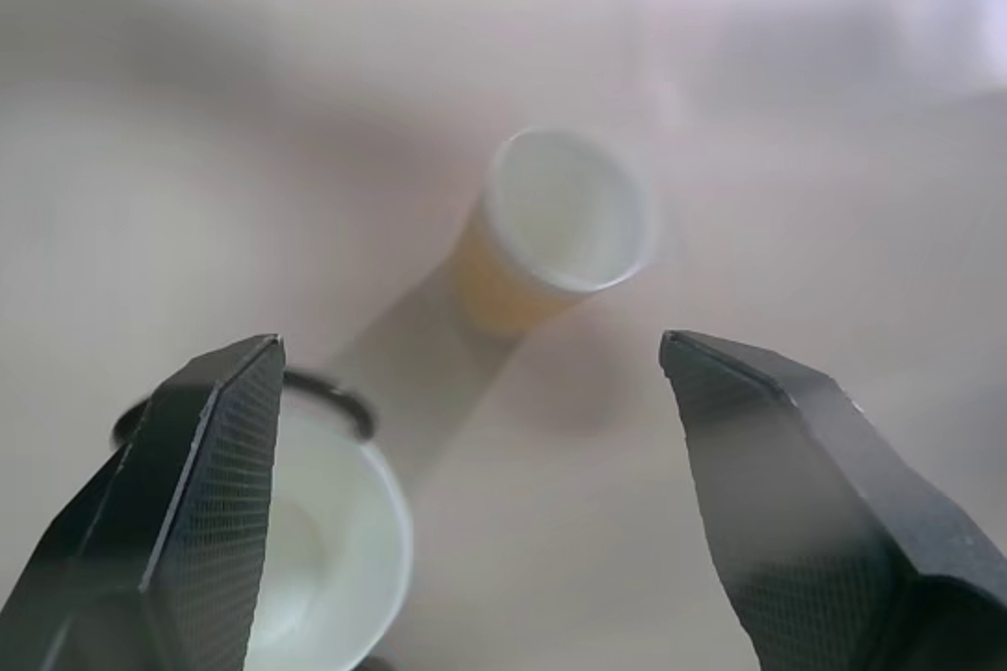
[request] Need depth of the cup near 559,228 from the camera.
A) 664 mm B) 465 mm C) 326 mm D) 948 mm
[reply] C
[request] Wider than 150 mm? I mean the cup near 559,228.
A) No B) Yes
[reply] A
